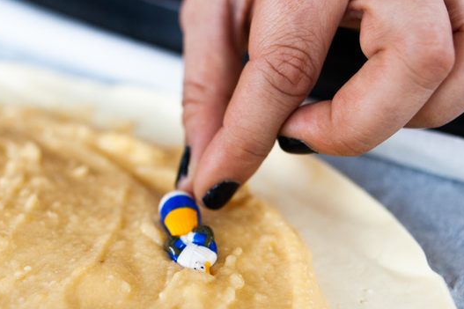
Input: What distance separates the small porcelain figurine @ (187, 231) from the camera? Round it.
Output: 10 inches
